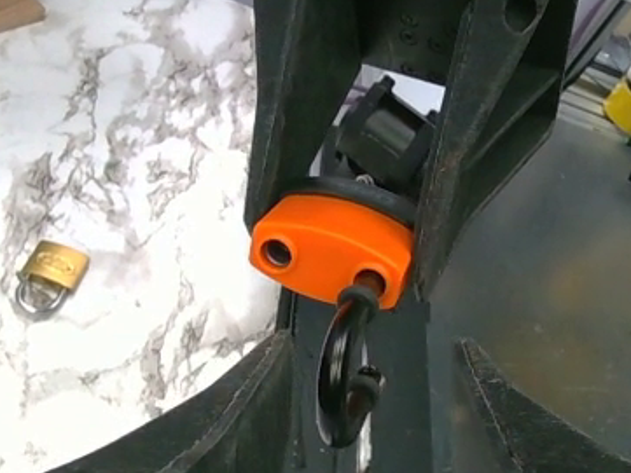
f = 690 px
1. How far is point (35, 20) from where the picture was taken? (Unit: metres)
0.674
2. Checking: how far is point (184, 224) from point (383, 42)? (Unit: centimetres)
39.2
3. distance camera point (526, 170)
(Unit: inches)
31.7
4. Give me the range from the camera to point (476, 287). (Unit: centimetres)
66.3
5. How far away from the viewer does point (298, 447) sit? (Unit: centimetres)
50.9
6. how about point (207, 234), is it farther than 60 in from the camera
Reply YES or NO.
NO
